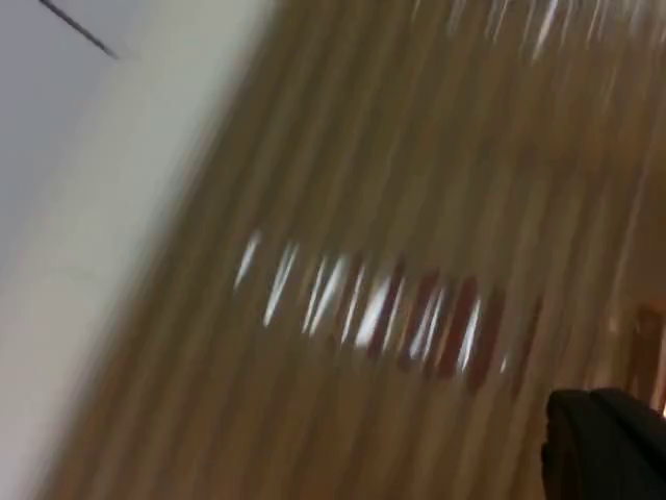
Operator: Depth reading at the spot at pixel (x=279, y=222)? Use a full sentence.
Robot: The spot at pixel (x=279, y=222) sits 40.7 cm from the camera.
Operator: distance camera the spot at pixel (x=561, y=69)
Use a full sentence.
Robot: The depth of the spot at pixel (x=561, y=69) is 38.7 cm.
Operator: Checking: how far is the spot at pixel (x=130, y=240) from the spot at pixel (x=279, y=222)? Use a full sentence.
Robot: Going straight from the spot at pixel (x=130, y=240) to the spot at pixel (x=279, y=222) covers 9.4 cm.
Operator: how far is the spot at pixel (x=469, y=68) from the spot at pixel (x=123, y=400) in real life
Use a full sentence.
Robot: The straight-line distance between the spot at pixel (x=123, y=400) and the spot at pixel (x=469, y=68) is 30.7 cm.
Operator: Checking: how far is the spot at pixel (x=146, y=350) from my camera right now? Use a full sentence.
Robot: From the lens, the spot at pixel (x=146, y=350) is about 40.6 cm away.
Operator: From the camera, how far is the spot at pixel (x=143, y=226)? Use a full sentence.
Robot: From the lens, the spot at pixel (x=143, y=226) is about 40.6 cm away.
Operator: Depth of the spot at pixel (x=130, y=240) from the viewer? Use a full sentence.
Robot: The range from the camera to the spot at pixel (x=130, y=240) is 40.6 cm.
